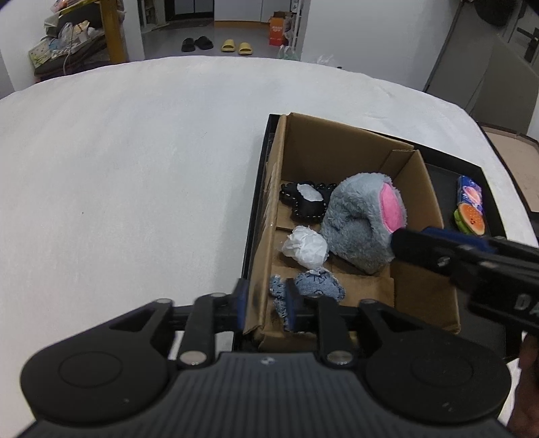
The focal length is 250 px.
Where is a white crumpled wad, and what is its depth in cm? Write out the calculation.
Pixel: (305, 248)
Edge pixels: (287, 236), (326, 259)
Size in pixels = sqrt((326 - 287)^2 + (259 - 236)^2) = 45 px
True size ≈ 3.6 cm
Depth = focal length * true size / size in pixels = 250 * 3.6 / 45 = 20.0 cm
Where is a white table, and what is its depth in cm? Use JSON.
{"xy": [135, 168], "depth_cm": 28.8}
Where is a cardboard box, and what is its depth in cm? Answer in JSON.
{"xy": [357, 142], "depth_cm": 22.0}
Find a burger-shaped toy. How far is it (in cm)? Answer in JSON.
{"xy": [470, 219], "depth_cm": 25.2}
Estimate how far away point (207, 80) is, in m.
0.425
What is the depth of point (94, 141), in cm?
31.7
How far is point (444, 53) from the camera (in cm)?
93.3
